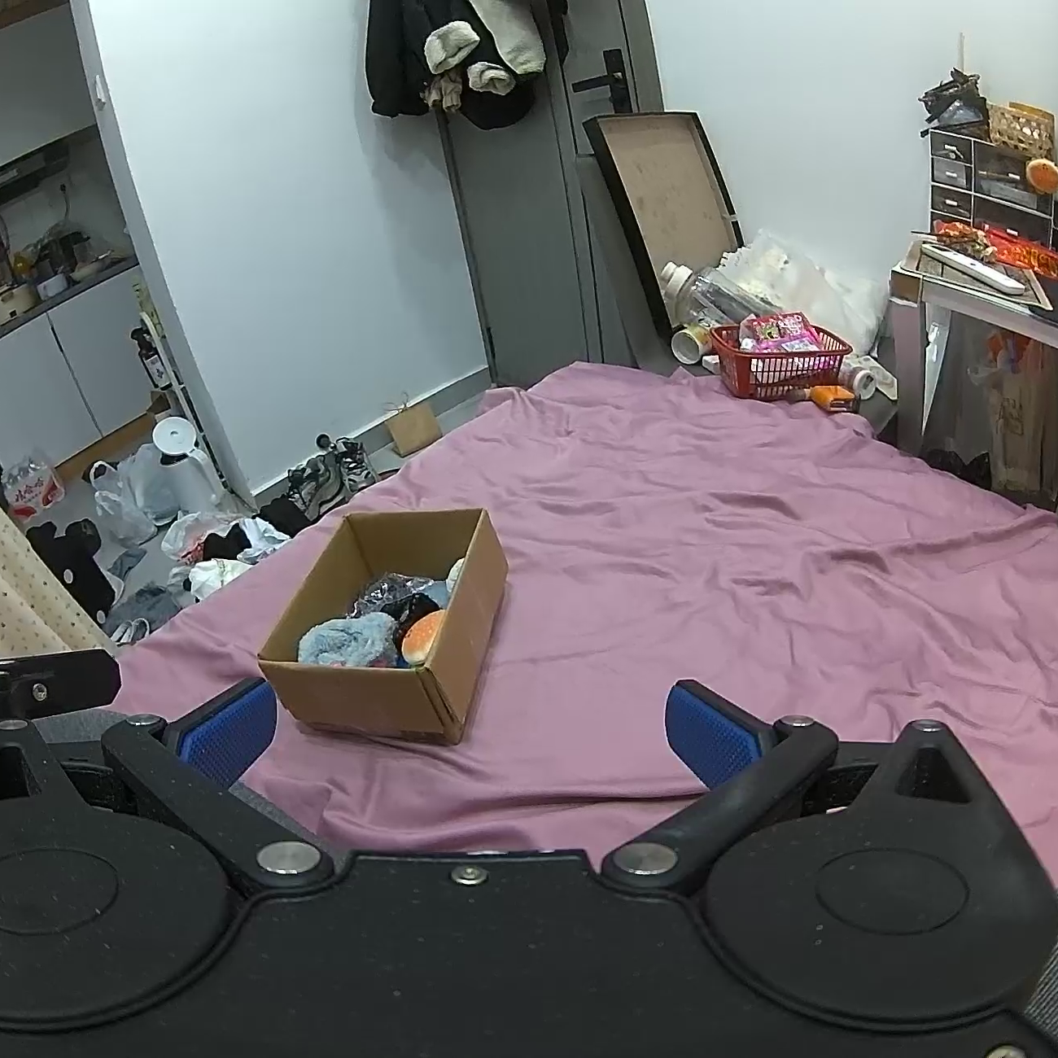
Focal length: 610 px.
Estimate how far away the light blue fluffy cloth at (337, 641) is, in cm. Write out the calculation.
True size ~ 8.0 cm
Opposite edges: (298, 643), (394, 639)
Apparent size = sqrt((394 - 298)**2 + (643 - 639)**2) = 96 px
Depth = focal length * true size / apparent size = 610 * 8.0 / 96 = 50.8 cm
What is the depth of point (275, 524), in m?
1.28
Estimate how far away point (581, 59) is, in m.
1.05
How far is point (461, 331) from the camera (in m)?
1.87
